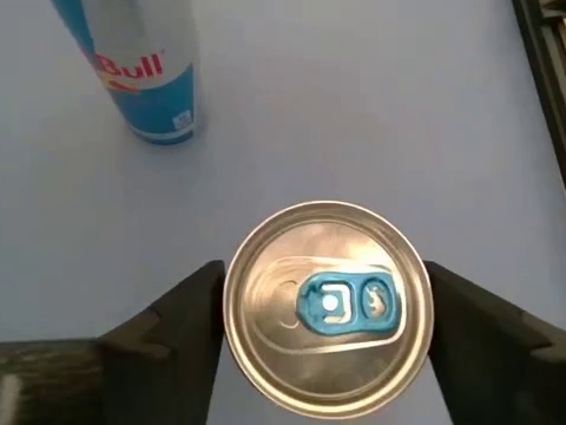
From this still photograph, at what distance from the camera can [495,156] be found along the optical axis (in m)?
0.259

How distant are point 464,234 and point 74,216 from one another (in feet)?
0.786

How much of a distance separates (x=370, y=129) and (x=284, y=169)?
0.067 m

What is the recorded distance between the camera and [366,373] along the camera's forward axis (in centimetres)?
8.4

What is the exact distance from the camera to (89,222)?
225mm

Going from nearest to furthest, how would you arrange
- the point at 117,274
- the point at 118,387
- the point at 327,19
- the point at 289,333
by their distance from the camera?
the point at 118,387
the point at 289,333
the point at 117,274
the point at 327,19

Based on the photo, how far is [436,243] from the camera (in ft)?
0.775

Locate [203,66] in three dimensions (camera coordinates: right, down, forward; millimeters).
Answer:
(-56, -102, 266)

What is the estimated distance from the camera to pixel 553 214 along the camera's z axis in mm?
248

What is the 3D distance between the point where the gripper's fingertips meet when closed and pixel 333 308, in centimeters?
2.1

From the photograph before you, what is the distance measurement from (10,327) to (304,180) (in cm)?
18.5

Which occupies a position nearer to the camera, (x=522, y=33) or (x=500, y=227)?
(x=500, y=227)

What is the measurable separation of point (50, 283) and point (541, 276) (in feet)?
0.962

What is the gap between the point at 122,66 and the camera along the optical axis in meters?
0.167

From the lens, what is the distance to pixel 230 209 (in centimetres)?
23.4

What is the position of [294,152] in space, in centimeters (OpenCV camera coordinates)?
(0.8, -3.9, 24.8)

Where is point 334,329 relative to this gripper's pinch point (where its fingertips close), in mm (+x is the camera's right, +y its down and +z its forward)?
(-1, 8, -23)

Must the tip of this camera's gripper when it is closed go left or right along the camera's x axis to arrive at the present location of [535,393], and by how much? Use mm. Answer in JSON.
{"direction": "right", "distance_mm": 27}

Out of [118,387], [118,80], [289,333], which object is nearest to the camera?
[118,387]

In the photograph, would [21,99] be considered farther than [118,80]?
Yes

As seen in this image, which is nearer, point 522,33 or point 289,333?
point 289,333

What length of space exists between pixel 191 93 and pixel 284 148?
70 mm

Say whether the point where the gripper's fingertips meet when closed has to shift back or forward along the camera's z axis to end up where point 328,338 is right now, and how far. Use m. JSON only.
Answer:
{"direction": "back", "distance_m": 0.022}

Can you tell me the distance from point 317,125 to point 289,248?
0.580 feet

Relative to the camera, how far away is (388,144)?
0.256 m

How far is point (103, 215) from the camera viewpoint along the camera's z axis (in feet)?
0.745

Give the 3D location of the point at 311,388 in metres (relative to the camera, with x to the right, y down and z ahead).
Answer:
(0.006, 0.039, 0.083)
